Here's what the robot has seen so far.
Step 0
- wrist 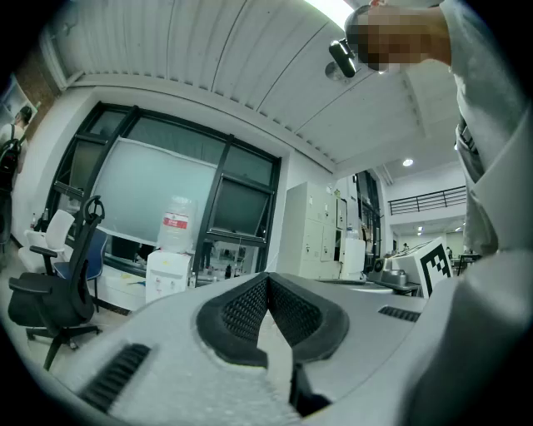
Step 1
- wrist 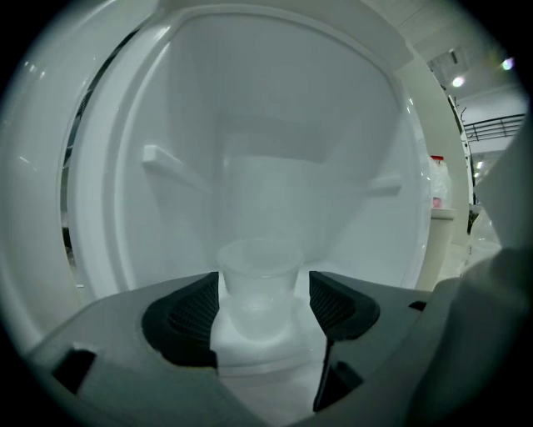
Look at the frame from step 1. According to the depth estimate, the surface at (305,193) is 0.2 meters from the camera.
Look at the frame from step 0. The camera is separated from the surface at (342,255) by 1.4 meters.
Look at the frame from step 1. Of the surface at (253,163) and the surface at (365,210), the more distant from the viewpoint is the surface at (253,163).
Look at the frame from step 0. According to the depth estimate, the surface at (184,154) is 1.5 meters from the camera.
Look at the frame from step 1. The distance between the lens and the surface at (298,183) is 0.2 meters.
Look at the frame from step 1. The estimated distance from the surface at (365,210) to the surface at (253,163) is 0.2 meters.
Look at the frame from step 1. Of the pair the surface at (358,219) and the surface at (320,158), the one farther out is the surface at (320,158).
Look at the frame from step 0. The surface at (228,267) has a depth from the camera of 1.8 meters.
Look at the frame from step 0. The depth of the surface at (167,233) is 0.8 meters.
